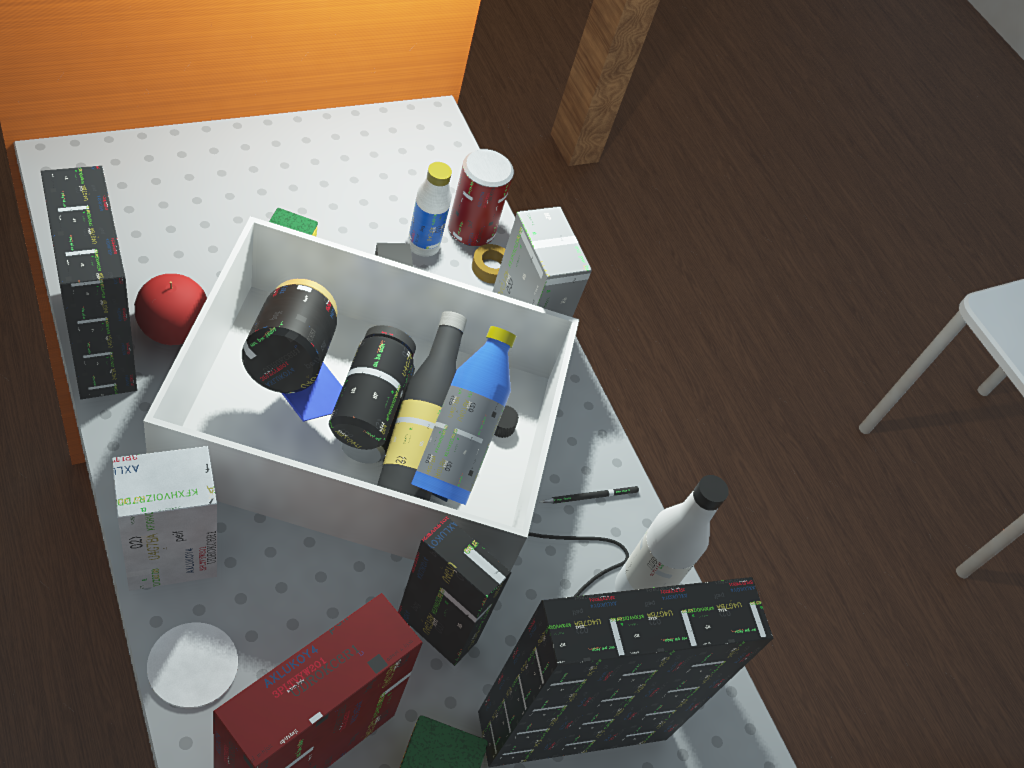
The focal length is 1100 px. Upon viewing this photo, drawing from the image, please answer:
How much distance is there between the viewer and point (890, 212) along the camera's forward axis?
3003mm

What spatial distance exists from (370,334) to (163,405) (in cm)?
23.4

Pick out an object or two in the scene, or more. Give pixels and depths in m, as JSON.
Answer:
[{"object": "pen", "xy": [592, 495], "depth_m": 1.290}, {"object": "bottle", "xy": [674, 540], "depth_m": 1.105}]

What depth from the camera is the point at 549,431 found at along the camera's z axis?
3.907 feet

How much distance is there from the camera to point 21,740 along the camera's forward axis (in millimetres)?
1773

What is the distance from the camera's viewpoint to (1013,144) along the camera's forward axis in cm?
331.0

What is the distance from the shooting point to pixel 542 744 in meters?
1.058

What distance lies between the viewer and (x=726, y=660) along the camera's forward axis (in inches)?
37.40

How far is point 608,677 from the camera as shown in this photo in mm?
921

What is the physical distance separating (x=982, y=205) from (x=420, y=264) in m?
2.232

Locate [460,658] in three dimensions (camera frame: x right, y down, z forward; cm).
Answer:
(-5.3, 28.4, 113.8)

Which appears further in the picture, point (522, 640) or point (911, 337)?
point (911, 337)

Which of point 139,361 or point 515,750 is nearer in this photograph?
point 515,750

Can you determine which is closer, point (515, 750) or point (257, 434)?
point (515, 750)

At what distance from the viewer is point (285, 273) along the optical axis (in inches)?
52.35

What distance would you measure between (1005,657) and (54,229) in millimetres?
2010

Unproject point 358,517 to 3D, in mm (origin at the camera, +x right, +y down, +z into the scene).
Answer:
(-161, 140, 1153)

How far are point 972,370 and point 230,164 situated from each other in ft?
6.499
